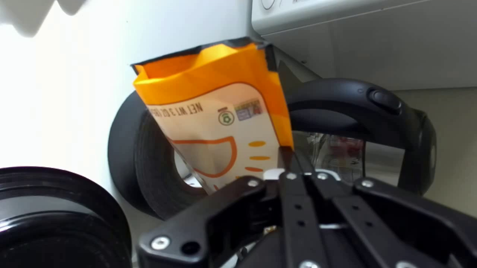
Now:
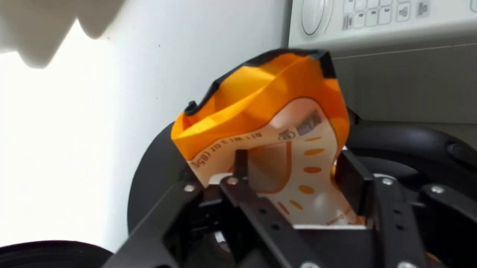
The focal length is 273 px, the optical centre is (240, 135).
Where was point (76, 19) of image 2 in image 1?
[55, 1]
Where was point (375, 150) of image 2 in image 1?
[315, 101]
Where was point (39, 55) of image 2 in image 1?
[29, 26]
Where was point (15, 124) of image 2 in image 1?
[14, 78]
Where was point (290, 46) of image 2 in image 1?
[253, 21]
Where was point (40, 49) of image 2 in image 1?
[29, 22]
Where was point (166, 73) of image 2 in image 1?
[135, 43]
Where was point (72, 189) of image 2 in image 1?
[61, 131]
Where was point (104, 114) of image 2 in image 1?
[83, 74]
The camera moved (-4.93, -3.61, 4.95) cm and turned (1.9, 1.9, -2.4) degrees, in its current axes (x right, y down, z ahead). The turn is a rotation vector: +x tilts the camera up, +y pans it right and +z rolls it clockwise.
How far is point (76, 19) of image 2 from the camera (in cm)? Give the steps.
Same point in image 1: (55, 1)
Lens distortion: small
With the camera's turn undone = (55, 1) rotated by (-1.9, -1.9, 2.4) degrees = (50, 1)
Shift in x = 50 - 76 = -26 px
Pixels from centre = 50 - 240 = -190 px
Depth = (focal length * move right - pixels from centre * move ahead) / shift = (273 * (-4.93) - (-190) * 4.95) / (-26) = (-1345.89 - (-940.5)) / (-26) = -405.39 / (-26) = 15.6 cm
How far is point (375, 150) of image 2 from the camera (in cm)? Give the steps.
Same point in image 1: (315, 101)
Lens distortion: small
With the camera's turn undone = (315, 101) rotated by (-1.9, -1.9, 2.4) degrees = (306, 113)
Shift in x = 306 - 375 = -69 px
Pixels from centre = 306 - 240 = 66 px
Depth = (focal length * move right - pixels from centre * move ahead) / shift = (273 * (-4.93) - 66 * 4.95) / (-69) = (-1345.89 - 326.7) / (-69) = -1672.59 / (-69) = 24.2 cm
